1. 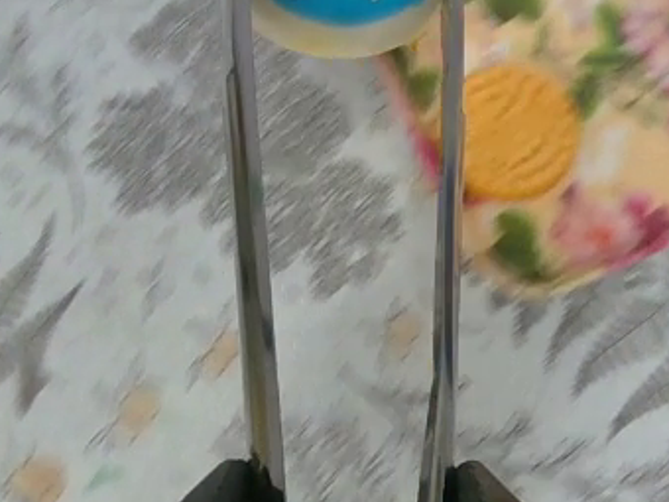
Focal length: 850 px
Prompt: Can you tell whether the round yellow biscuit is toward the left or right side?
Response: Right

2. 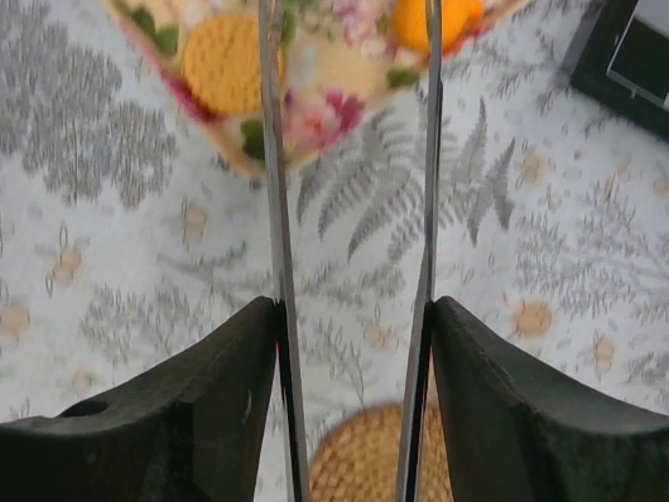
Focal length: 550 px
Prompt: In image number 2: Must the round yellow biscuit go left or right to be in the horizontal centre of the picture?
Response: Right

